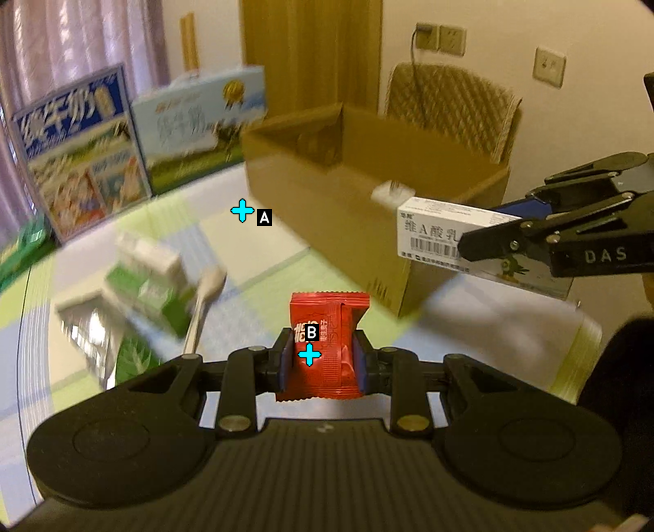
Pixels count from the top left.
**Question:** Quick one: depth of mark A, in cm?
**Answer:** 48.9

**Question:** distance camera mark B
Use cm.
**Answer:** 13.9

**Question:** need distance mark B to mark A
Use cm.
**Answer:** 39.4

